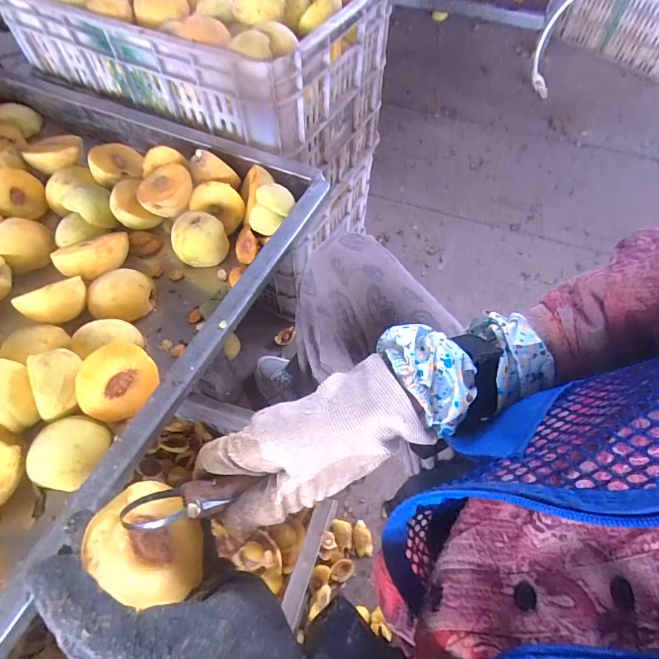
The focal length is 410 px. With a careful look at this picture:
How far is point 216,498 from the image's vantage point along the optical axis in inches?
9.67

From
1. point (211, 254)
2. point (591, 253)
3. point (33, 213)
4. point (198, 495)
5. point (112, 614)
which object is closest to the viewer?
point (112, 614)

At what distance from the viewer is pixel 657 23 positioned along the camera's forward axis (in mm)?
1365

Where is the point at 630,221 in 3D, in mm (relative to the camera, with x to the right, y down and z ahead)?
(804, -288, 1097)

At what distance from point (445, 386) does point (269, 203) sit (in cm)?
30.5

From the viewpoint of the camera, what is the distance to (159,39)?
47.8 centimetres

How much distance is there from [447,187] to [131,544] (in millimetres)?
1214

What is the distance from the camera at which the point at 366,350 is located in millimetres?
398

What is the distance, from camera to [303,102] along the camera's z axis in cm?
51.8

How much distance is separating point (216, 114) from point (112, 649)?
1.842ft

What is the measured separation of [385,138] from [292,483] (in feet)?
4.182

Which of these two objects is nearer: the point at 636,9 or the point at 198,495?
the point at 198,495

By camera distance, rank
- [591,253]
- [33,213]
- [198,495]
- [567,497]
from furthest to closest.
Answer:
[591,253] > [33,213] > [198,495] > [567,497]

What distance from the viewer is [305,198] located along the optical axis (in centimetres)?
47.9

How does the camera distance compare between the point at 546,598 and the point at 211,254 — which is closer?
the point at 546,598

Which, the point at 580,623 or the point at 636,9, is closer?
the point at 580,623

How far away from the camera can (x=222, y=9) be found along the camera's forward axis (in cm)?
51.2

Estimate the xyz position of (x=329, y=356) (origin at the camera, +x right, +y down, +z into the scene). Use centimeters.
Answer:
(0.0, 3.0, 45.6)

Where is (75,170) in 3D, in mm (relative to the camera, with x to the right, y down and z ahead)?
(-331, -206, 534)

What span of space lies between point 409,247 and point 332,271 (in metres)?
0.705

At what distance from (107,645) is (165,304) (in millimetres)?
335

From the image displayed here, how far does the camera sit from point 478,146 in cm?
131.6

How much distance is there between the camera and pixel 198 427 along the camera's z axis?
1.975 feet
